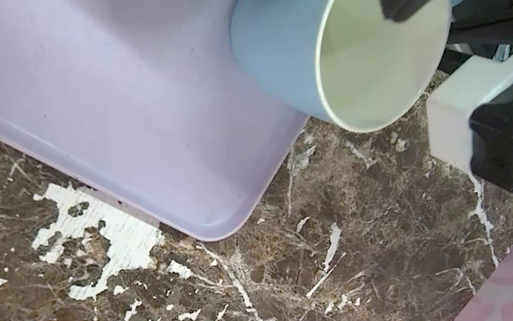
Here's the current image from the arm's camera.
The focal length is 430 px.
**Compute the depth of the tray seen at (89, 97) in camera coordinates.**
10.3 inches

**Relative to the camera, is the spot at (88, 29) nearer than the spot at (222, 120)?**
yep

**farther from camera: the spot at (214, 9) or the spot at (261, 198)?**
the spot at (261, 198)

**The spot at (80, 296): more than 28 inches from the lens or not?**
nope

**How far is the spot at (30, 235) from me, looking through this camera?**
10.4 inches

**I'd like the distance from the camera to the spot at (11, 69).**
9.2 inches

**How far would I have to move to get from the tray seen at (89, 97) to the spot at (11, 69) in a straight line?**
1.8 inches

